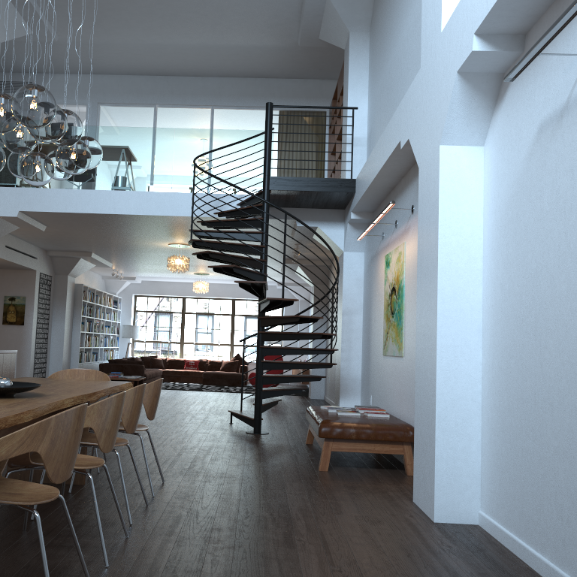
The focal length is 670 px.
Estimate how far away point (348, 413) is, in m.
6.782
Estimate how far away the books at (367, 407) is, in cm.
740.6
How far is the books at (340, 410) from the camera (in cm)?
706.5
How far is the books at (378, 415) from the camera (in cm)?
675.9
